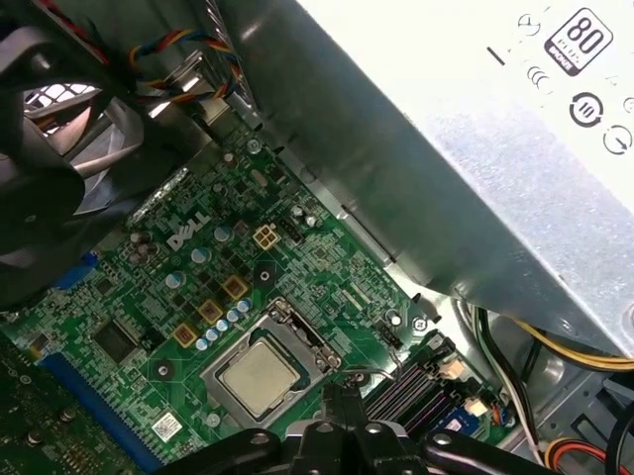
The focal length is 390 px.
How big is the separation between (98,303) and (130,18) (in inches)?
5.87

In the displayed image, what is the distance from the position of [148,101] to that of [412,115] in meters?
0.131

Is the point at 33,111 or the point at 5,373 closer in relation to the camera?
the point at 33,111

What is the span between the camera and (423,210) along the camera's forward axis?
110mm

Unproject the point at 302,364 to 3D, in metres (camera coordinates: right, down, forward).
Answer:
(-0.008, 0.066, 0.212)

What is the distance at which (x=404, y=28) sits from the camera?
7.4 centimetres

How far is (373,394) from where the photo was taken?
21.6cm

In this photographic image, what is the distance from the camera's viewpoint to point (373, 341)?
0.714 ft

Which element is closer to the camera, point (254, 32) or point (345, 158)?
point (254, 32)

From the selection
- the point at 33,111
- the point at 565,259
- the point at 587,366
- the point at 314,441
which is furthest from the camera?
the point at 587,366

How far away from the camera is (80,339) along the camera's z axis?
0.703 feet

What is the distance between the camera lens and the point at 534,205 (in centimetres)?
7.4

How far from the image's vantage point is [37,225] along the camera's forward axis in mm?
123

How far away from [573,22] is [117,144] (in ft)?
0.497

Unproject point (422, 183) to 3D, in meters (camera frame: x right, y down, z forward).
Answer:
(0.025, -0.014, 0.094)

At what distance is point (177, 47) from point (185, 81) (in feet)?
0.066

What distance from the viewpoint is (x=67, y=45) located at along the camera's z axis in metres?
0.081

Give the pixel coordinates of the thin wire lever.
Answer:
[359,372]

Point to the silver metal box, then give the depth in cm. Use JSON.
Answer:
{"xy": [475, 168], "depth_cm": 7.4}
